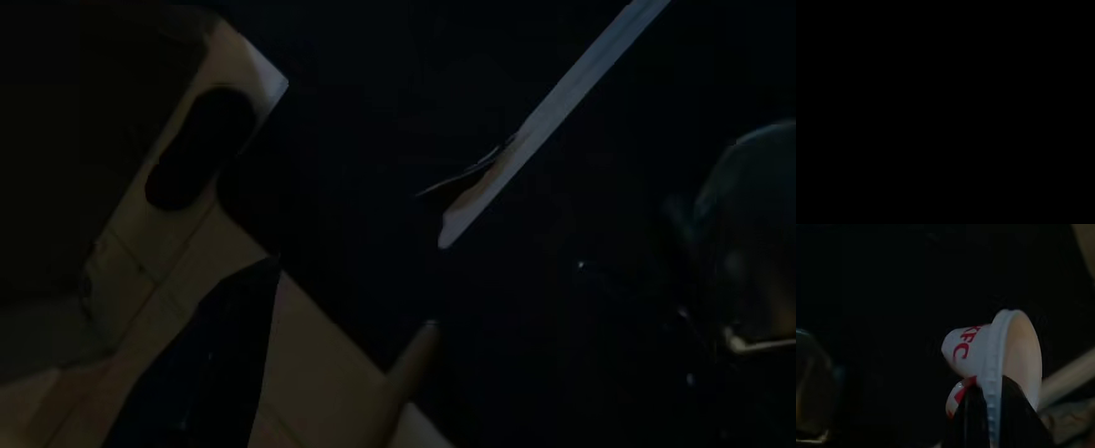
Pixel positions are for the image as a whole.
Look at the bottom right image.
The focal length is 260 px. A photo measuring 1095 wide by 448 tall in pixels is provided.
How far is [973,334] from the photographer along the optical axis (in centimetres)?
13.8

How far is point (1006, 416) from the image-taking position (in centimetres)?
7.7

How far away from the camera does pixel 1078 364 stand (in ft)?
1.999

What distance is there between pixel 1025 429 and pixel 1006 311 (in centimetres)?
6.3

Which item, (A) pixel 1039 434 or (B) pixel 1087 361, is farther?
(B) pixel 1087 361

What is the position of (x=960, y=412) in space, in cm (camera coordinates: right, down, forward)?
(0.5, 2.3, 7.9)

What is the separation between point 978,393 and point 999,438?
0.015 metres

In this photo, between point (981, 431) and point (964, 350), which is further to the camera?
point (964, 350)

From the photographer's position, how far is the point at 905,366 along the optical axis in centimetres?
51.6

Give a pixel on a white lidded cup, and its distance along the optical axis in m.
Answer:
[996,362], 0.091 m

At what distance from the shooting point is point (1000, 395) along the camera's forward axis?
0.275 ft

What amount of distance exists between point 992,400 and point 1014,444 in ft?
0.060

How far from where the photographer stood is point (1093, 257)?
2.060ft

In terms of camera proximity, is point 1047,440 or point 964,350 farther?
point 964,350

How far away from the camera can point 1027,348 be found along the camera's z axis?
14.6 centimetres

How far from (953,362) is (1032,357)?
0.047 meters

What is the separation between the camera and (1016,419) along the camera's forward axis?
2.92 inches

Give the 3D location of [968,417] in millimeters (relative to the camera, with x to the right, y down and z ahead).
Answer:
(7, 24, 76)
